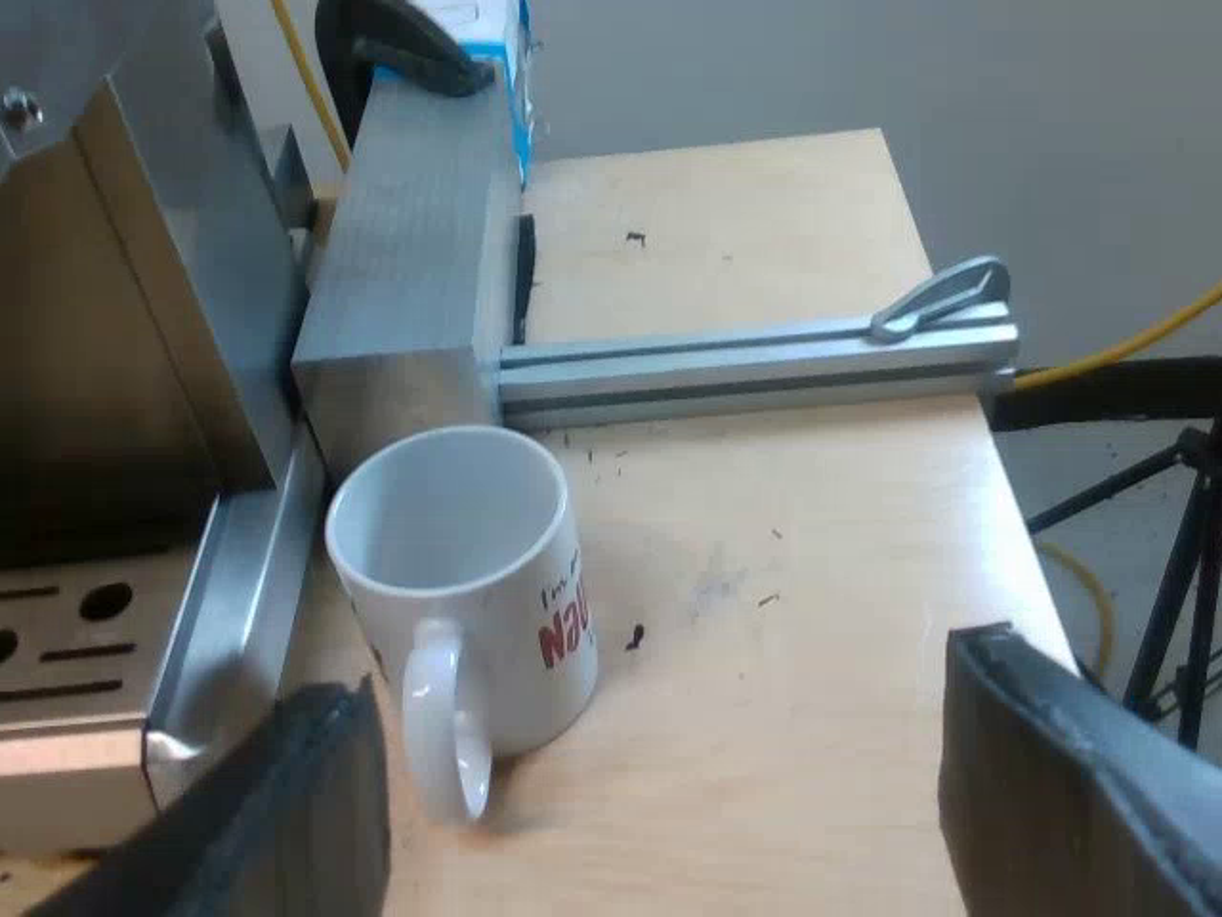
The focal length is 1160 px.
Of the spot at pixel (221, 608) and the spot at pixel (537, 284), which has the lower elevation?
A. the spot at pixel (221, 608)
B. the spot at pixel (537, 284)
B. the spot at pixel (537, 284)
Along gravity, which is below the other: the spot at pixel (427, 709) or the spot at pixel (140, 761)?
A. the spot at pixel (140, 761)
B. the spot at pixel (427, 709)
A. the spot at pixel (140, 761)
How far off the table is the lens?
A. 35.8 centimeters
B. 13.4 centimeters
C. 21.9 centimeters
A. 35.8 centimeters
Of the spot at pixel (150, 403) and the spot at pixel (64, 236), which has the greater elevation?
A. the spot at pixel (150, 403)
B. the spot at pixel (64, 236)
B. the spot at pixel (64, 236)
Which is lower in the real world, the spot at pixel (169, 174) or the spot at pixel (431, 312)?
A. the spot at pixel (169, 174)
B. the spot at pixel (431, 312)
B. the spot at pixel (431, 312)
